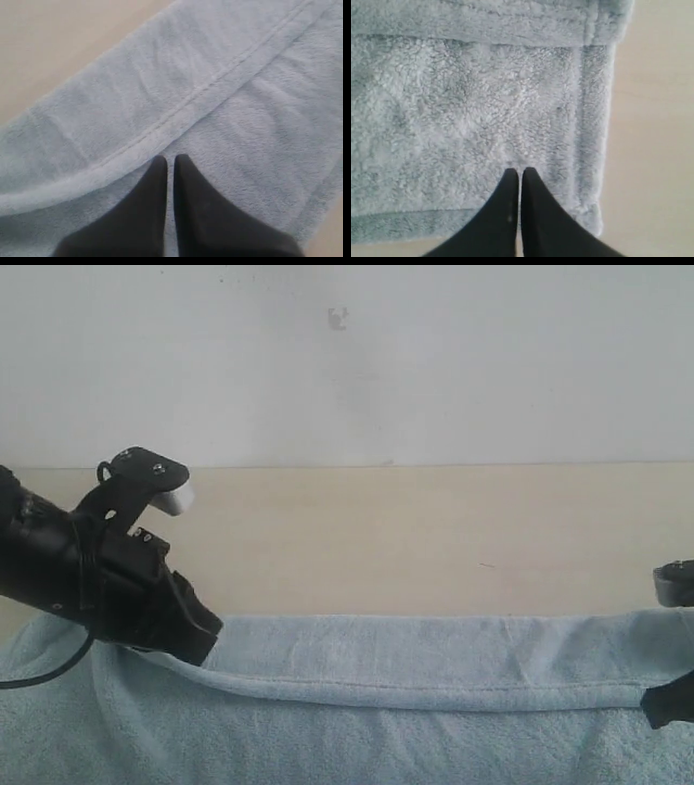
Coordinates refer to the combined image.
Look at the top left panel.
Question: Tell me the distance from the viewpoint to the towel seen at x=241, y=107. (in cm)
Answer: 26.0 centimeters

Question: how far away is the spot at pixel x=165, y=131 from the camera in this shot
(in cm)
Answer: 24.0 centimeters

Question: How far is the spot at pixel x=331, y=29 from where the picture was taken, in cm?
Answer: 29.5 centimeters

Question: How far off is the spot at pixel x=244, y=38 from whoever took this picture, in cm?
Answer: 27.7 centimeters

Question: What's the z-distance of the spot at pixel x=33, y=79 from the camera, in cm?
Answer: 24.2 centimeters

Question: Determine whether the spot at pixel x=49, y=234 or the spot at pixel x=289, y=28 is closer to the camera.
Answer: The spot at pixel x=49, y=234

Question: So how far away from us is the spot at pixel x=153, y=56 in this picture, in cm?
Answer: 26.1 centimeters

